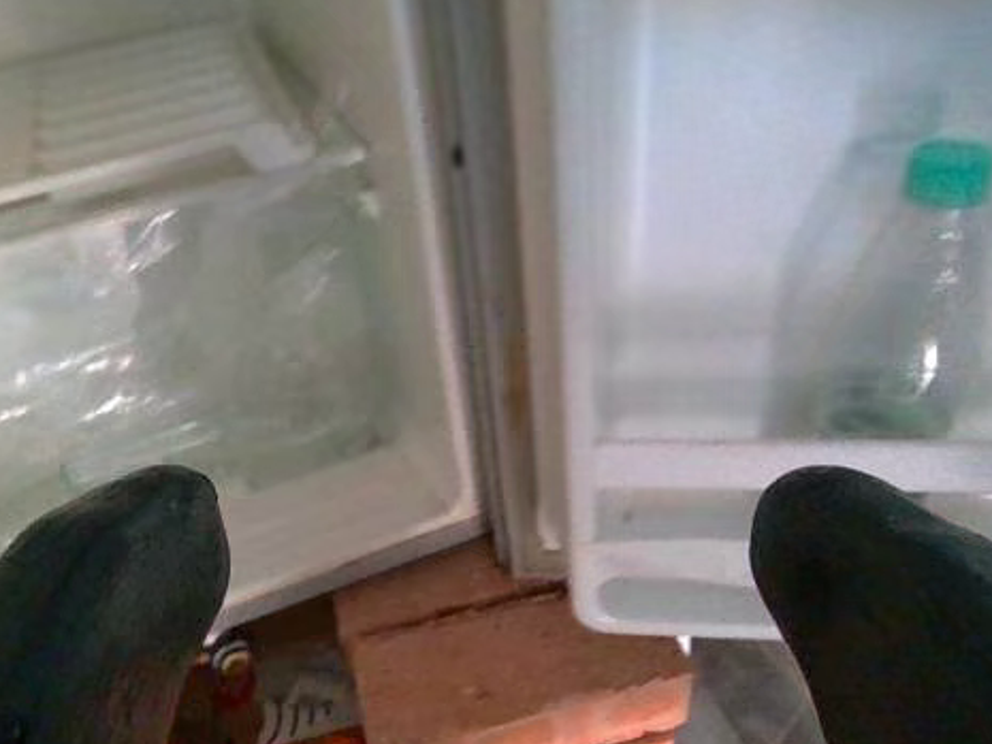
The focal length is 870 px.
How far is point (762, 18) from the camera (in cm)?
30.3
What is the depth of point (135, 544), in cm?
7.6
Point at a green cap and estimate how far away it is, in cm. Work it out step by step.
Position in the image: (950, 175)
Endpoints: (948, 208), (953, 142)
Apparent size = sqrt((953 - 948)**2 + (208 - 142)**2) = 66 px
Real size ~ 2.2 cm
Distance = focal length * real size / apparent size = 870 * 2.2 / 66 = 29.0 cm
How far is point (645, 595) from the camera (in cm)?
40.3
